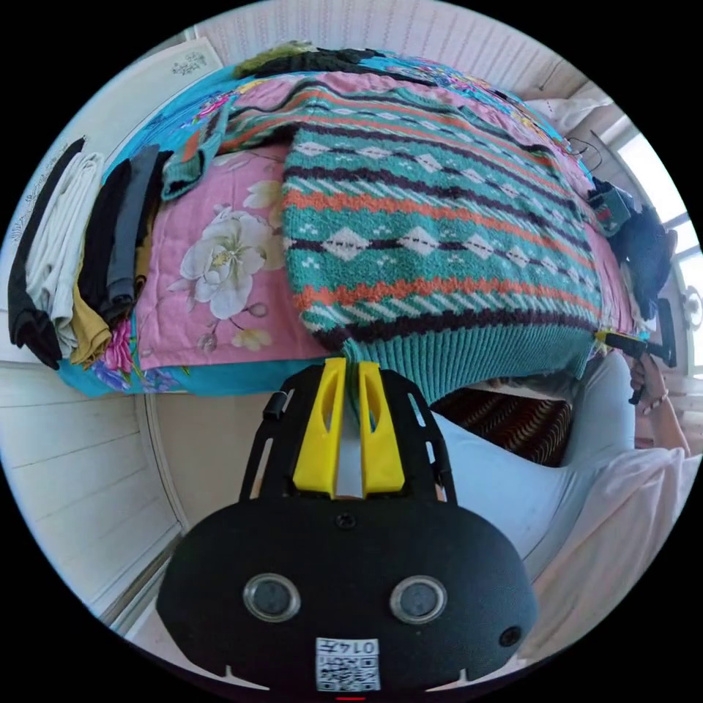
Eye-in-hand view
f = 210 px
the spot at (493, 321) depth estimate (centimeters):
20
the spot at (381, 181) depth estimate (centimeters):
18
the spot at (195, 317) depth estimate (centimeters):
19
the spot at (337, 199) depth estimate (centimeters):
18
